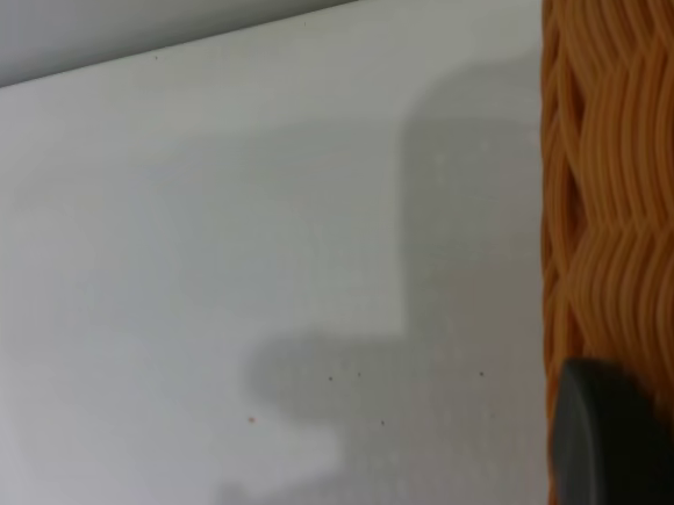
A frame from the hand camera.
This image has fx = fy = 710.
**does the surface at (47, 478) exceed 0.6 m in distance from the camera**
no

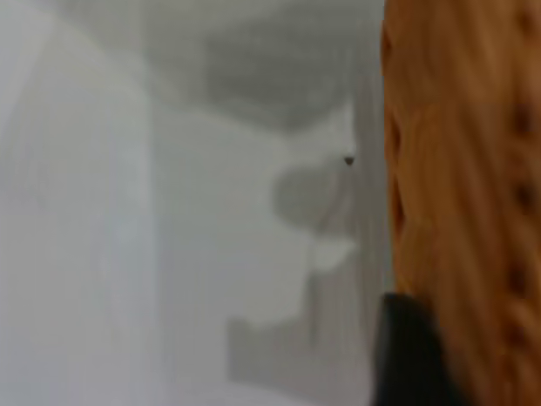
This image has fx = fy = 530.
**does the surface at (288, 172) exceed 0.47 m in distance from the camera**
no

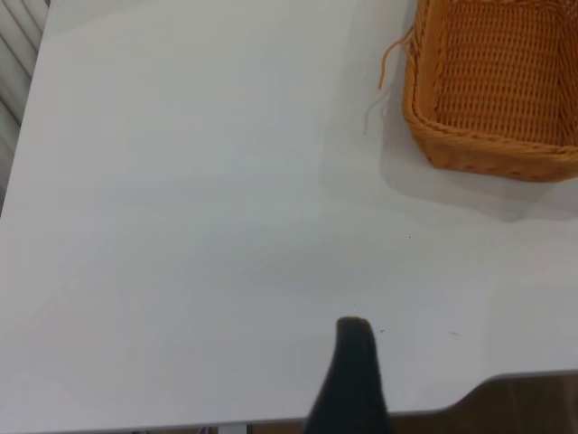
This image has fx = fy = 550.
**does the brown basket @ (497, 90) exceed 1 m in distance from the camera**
no

